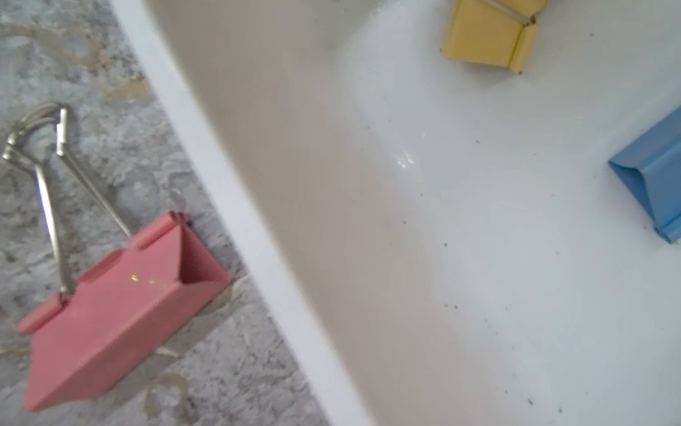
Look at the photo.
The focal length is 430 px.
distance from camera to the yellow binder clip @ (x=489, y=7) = 95 millimeters
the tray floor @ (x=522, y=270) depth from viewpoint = 114 millimeters
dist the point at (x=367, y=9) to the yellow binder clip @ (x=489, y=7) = 43 millimeters
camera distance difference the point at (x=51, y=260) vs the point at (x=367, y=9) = 37 millimeters
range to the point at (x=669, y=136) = 90 millimeters
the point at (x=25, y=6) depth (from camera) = 167 millimeters
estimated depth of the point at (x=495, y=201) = 116 millimeters
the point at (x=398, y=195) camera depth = 122 millimeters
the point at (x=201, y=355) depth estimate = 148 millimeters
